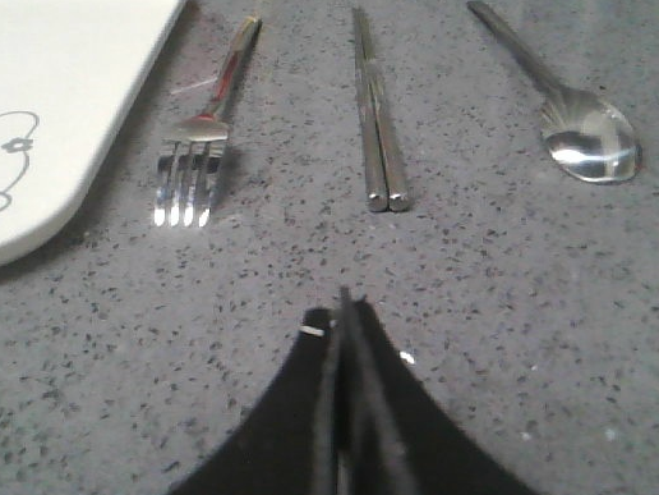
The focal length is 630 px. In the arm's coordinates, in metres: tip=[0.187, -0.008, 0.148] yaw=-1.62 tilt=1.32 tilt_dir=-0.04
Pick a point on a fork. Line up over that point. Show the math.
Fork: at (201, 146)
Where the gripper would land: (354, 481)
Offset right in the picture ~ -0.051 m
Offset up in the picture ~ 0.119 m
Picture right, in the arm's axes = (cos(yaw), sin(yaw)) = (cos(-1.62), sin(-1.62)) = (-0.049, -0.999)
Picture up, in the arm's axes = (-sin(yaw), cos(yaw)) = (0.999, -0.049)
Move = offset right * picture right + offset up * picture up = -0.051 * (-0.049, -0.999) + 0.119 * (0.999, -0.049) = (0.121, 0.045) m
Goal = tip + move = (0.187, -0.008) + (0.121, 0.045) = (0.308, 0.037) m
Distance to move = sqrt(0.121**2 + 0.045**2) = 0.129 m
Lined up before the move (within 0.02 m)? 0.129 >= 0.02, so no
